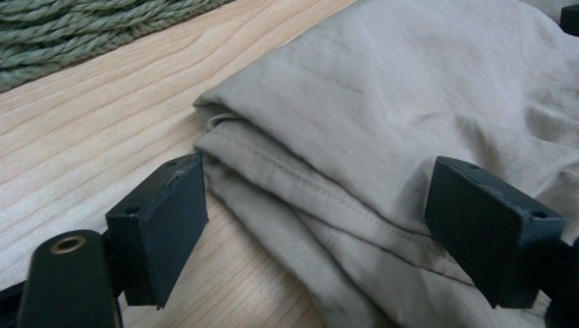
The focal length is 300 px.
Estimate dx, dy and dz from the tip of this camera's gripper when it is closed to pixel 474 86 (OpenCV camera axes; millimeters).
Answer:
(63, -38, 2)

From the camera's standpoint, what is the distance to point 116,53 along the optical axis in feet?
0.398

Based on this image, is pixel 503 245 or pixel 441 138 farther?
pixel 441 138

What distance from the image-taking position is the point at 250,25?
142 mm

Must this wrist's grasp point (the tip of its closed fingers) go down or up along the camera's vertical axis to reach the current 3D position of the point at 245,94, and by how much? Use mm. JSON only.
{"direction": "up", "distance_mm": 29}

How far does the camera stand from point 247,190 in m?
0.102

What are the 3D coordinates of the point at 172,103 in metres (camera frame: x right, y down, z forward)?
(-0.046, -0.024, 0.117)

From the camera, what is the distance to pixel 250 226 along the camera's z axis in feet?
0.331

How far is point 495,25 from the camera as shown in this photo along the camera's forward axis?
137mm

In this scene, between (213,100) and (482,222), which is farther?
(213,100)

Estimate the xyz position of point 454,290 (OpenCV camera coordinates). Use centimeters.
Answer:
(4.4, 3.4, 7.8)

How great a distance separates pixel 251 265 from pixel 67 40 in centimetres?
10.4

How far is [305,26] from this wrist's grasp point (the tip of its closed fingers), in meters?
0.085

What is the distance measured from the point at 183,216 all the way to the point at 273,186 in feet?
0.103

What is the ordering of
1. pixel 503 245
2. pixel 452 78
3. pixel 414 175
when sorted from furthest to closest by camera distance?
1. pixel 452 78
2. pixel 414 175
3. pixel 503 245

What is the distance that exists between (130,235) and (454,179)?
3.01 inches

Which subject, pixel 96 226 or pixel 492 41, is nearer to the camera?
pixel 96 226

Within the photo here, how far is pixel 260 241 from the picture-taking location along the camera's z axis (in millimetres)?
100

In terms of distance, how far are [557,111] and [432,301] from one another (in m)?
0.106

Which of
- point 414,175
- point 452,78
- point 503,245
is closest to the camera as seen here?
point 503,245

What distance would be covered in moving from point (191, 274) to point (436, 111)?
0.328 feet

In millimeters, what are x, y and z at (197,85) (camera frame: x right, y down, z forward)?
(-38, -33, 123)

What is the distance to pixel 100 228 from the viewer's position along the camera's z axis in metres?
0.094

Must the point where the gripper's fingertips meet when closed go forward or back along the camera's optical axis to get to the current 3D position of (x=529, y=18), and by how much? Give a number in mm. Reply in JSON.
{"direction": "forward", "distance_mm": 32}

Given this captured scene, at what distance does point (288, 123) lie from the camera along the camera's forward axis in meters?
0.098

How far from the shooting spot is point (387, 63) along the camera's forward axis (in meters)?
0.103
